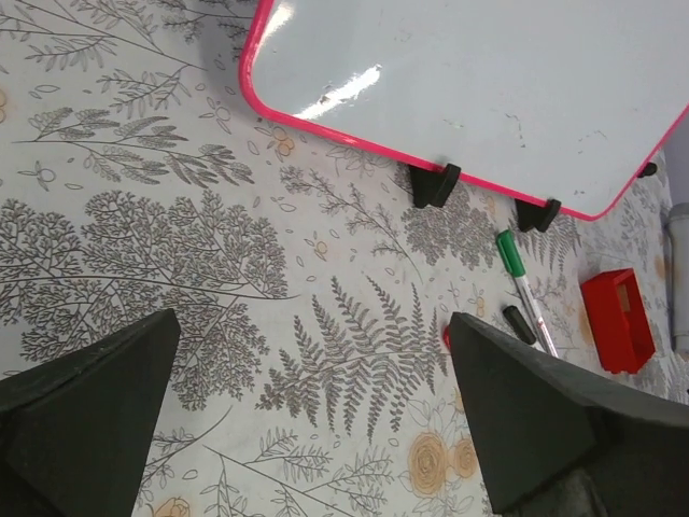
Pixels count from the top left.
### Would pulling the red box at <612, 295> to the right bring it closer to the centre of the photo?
no

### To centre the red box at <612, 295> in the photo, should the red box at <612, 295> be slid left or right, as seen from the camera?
left

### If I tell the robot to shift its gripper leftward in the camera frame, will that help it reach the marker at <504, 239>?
no

